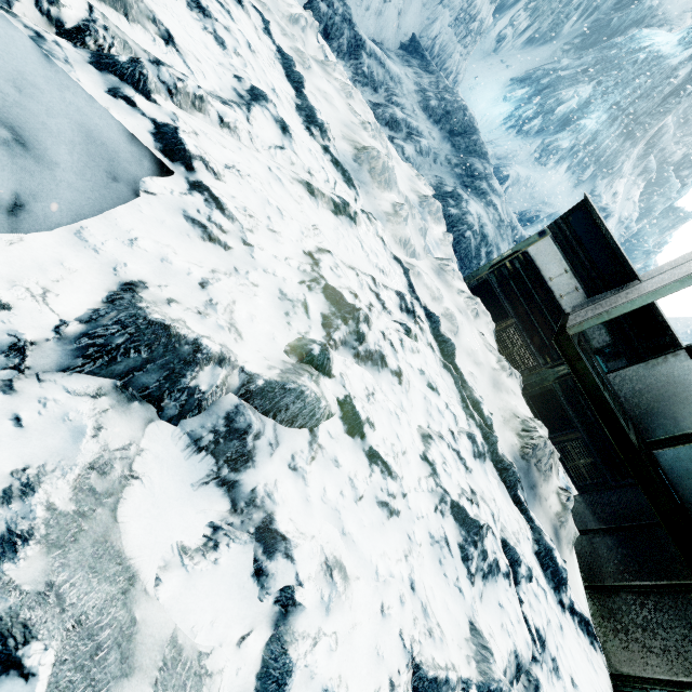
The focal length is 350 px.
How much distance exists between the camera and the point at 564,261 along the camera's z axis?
8945 mm

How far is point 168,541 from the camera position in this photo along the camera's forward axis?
1.41 metres

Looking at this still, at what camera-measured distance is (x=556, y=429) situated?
32.8 feet

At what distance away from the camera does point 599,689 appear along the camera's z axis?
180 inches

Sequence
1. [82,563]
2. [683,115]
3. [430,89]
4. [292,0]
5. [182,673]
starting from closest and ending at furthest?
[82,563] → [182,673] → [292,0] → [430,89] → [683,115]

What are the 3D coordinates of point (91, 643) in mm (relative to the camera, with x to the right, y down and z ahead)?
(-693, 810, 941)

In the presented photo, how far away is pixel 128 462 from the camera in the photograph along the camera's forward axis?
1397mm

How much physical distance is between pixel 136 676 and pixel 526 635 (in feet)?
12.4

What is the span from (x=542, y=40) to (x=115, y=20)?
4102 cm

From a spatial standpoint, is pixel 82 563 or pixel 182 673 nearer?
pixel 82 563

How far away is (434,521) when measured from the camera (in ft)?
9.61

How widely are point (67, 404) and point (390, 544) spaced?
2.09 m

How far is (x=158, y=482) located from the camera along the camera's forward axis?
1.49 metres

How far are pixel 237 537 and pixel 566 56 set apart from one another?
43493 mm

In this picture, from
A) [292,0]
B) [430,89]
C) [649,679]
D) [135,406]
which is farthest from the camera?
[430,89]

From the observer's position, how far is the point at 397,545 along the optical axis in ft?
8.01

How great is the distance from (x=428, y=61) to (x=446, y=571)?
84.1 ft

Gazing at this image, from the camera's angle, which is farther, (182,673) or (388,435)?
(388,435)

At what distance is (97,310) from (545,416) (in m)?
11.2

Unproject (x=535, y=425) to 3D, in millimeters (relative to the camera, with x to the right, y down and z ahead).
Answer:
(4152, 1739, 7570)

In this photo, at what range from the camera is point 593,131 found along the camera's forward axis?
91.5ft

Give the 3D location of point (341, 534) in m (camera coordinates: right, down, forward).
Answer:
(-0.03, 1.12, 2.06)
